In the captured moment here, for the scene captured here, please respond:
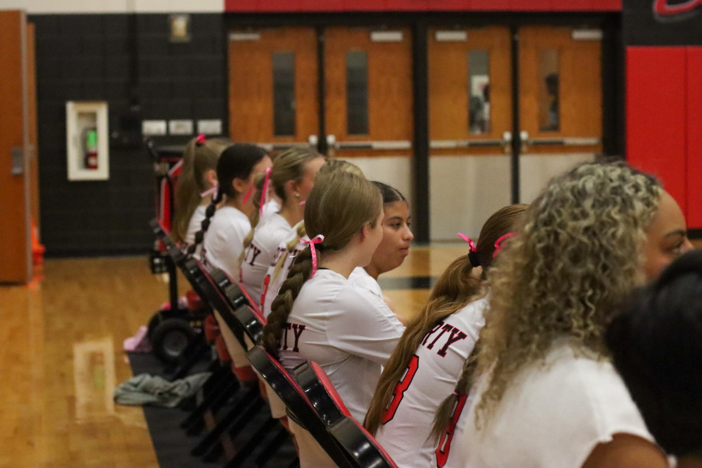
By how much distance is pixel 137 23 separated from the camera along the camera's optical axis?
1605cm

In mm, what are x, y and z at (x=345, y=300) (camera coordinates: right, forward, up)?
(-14, 3941, -154)

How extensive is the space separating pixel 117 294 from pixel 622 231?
10.9 m

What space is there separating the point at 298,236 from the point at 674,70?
40.3 ft

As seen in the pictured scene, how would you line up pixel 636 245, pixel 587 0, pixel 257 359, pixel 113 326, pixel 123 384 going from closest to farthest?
pixel 636 245 < pixel 257 359 < pixel 123 384 < pixel 113 326 < pixel 587 0

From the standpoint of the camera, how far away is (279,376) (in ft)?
10.1

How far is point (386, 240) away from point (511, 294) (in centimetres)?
285

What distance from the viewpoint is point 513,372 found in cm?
216

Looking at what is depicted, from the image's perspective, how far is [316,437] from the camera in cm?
291

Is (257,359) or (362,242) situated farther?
(362,242)

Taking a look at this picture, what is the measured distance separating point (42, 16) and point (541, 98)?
16.5 ft

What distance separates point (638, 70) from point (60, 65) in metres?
5.71

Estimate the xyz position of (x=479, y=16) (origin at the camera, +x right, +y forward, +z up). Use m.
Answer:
(1.27, 16.72, 2.15)

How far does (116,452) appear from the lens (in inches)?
246

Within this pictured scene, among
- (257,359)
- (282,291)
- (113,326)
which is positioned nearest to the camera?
(257,359)

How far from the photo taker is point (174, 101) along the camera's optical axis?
16.2m

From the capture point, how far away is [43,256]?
16.4 m

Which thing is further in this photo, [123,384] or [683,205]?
[683,205]

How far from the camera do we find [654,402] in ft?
5.21

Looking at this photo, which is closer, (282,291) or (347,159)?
(282,291)

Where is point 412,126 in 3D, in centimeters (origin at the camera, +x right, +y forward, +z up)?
(61, 1697, 107)

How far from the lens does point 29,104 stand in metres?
15.8

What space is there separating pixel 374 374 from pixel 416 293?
261 inches
